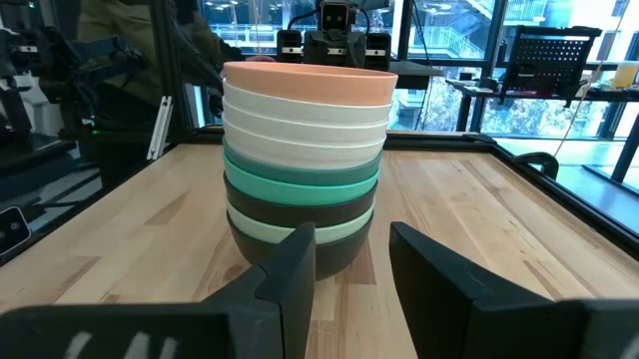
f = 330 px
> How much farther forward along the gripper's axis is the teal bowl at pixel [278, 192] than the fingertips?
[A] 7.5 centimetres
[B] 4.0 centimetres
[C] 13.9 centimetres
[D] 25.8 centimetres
C
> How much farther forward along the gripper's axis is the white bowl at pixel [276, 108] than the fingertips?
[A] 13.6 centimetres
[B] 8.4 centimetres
A
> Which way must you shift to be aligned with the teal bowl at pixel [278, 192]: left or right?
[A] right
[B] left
B
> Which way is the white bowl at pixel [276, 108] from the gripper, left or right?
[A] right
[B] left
B
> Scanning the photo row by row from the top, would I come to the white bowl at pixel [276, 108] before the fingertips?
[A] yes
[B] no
A
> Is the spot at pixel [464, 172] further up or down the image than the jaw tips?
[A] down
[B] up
B
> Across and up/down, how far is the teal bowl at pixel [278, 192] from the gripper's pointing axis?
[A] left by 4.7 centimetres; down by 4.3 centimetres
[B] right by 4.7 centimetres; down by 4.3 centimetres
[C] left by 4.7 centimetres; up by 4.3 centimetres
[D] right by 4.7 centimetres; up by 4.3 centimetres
A
